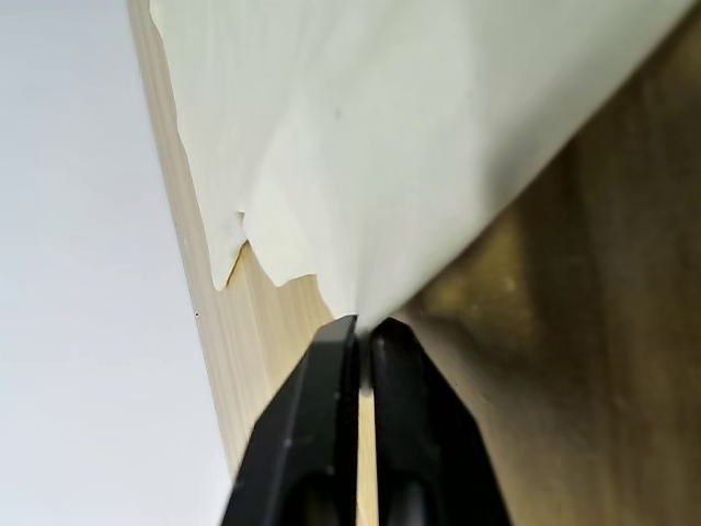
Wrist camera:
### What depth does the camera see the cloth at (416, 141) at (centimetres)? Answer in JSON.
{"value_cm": 8.7}

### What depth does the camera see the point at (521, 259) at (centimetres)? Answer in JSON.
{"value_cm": 7.4}

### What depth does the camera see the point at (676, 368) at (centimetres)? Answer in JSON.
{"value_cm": 5.7}

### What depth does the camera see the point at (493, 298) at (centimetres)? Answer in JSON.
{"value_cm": 8.1}

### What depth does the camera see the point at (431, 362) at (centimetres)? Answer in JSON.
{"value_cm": 6.9}

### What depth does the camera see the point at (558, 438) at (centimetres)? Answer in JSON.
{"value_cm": 7.2}

